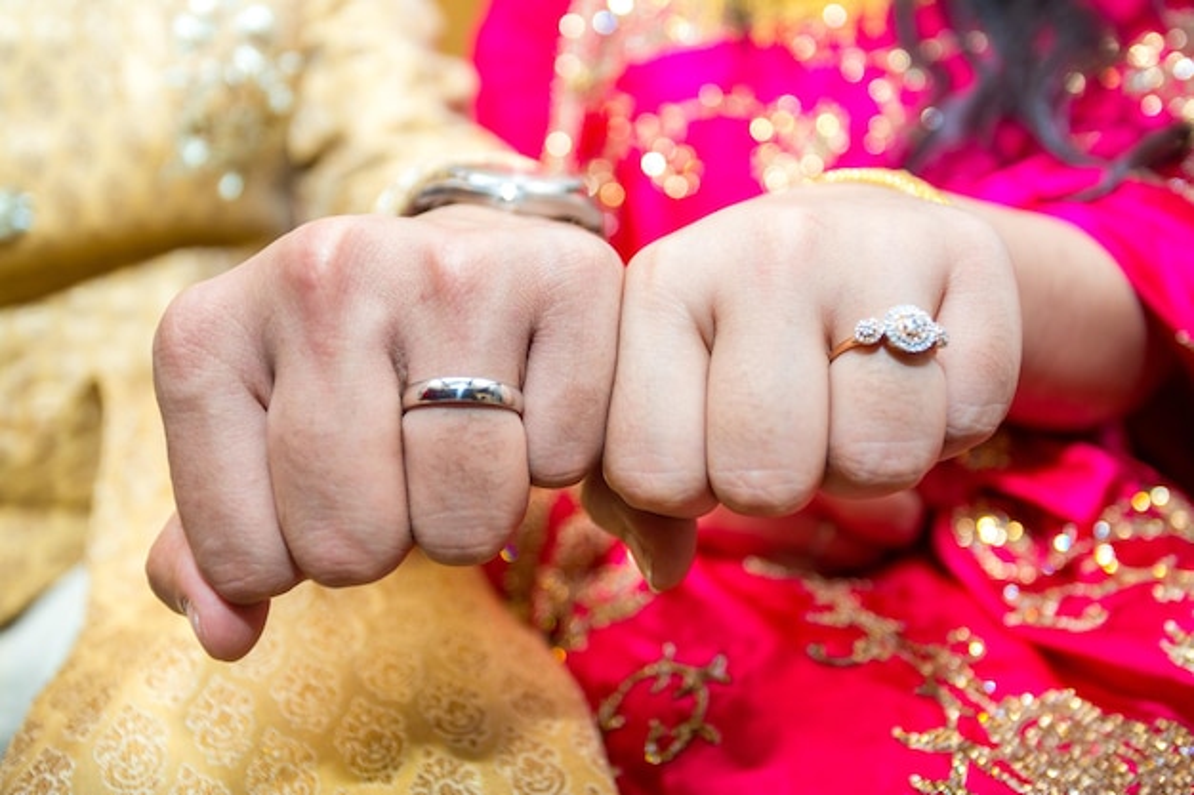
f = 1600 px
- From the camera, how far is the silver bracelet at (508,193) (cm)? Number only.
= 38.1
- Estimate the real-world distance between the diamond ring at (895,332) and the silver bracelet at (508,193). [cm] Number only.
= 11.2
